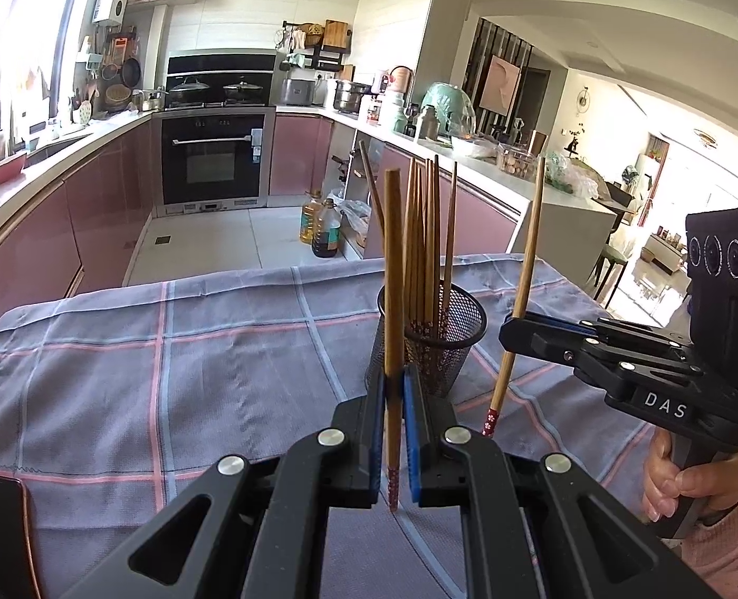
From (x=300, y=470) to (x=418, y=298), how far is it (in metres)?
0.214

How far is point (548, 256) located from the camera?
34.05 inches

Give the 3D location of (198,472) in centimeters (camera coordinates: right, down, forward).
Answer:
(-12.9, 12.9, 19.2)

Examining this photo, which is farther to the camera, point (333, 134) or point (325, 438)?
point (333, 134)

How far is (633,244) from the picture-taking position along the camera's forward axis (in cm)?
359.7

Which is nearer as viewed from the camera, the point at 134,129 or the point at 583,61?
the point at 134,129

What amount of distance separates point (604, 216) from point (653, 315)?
3.128 metres

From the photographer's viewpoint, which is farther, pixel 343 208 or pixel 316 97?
pixel 316 97

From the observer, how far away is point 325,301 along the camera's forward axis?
0.385 meters

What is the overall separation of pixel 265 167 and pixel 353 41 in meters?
1.389

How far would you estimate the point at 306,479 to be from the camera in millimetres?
65

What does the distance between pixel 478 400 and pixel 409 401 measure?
23.2 centimetres

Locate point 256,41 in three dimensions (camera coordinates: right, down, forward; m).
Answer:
(-0.959, -2.061, 1.880)

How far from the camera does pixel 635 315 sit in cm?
256.7

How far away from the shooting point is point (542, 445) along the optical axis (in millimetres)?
253

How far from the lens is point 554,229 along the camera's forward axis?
0.802 m

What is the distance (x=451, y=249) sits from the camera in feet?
0.913

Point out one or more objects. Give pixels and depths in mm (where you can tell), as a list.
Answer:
- black mesh holder [433, 342]
- wooden chopstick [394, 276]: 111 mm
- grey checked cloth [177, 372]: 258 mm
- oven [212, 160]: 1948 mm
